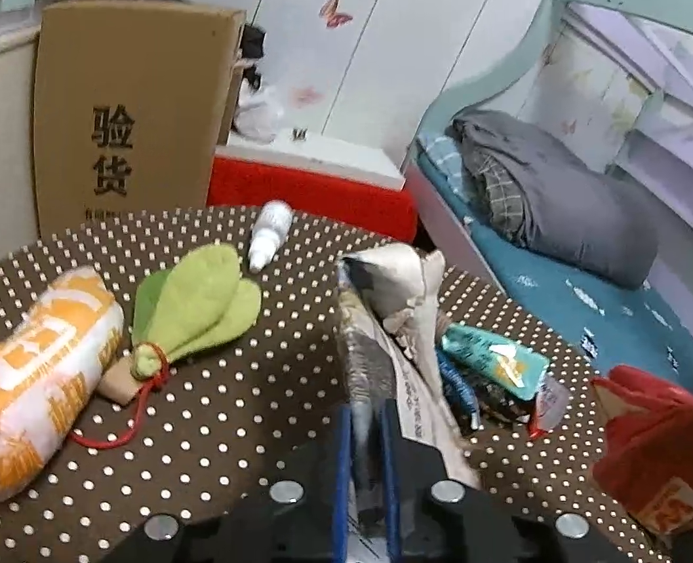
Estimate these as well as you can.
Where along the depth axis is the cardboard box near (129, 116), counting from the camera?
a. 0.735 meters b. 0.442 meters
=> a
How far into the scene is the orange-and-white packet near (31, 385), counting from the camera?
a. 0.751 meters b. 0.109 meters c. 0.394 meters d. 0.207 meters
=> b
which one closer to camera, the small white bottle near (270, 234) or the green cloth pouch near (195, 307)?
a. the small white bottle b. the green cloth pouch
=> b
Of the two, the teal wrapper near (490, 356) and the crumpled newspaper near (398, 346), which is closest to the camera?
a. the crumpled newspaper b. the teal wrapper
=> a
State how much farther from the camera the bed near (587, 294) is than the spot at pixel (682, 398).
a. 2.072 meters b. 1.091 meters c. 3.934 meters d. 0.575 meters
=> b
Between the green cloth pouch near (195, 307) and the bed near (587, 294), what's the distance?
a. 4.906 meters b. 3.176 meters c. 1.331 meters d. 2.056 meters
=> c
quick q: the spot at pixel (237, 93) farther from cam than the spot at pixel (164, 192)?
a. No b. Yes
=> b
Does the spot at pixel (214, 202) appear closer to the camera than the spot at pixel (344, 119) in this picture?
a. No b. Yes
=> b
